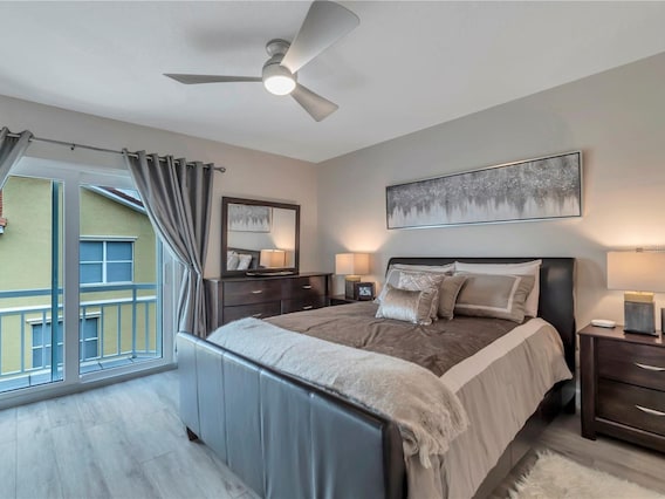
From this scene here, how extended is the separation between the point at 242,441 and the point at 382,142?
11.2 feet

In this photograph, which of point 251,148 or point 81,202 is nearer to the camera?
point 81,202

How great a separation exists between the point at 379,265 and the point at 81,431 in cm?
311

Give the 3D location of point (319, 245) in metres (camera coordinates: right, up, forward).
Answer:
(-0.20, 0.06, 4.88)

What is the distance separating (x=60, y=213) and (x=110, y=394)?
169cm

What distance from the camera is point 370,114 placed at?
3.24 meters

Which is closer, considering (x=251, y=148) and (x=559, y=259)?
(x=559, y=259)

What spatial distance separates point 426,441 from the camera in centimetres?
116

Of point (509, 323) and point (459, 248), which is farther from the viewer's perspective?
point (459, 248)

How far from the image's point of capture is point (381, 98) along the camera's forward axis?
9.56ft

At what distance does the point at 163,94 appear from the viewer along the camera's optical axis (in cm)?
270

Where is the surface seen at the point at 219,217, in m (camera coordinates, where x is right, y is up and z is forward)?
(-1.30, 0.37, 3.84)

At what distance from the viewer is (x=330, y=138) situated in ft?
12.8

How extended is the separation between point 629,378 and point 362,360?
181cm

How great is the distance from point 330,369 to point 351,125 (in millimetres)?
2717

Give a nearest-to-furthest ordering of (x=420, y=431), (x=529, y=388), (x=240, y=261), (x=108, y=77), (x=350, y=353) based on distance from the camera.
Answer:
(x=420, y=431) → (x=350, y=353) → (x=529, y=388) → (x=108, y=77) → (x=240, y=261)

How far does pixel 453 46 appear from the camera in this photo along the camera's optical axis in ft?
7.19

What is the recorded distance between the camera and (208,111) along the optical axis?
3.05 meters

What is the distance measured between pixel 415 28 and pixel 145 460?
3028 millimetres

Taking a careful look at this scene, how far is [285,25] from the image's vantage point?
6.31 ft

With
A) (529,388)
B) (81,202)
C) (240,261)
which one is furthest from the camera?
(240,261)

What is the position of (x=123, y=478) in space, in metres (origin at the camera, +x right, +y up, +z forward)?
(-1.16, -1.27, 1.83)

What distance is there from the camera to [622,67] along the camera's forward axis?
2.52 meters
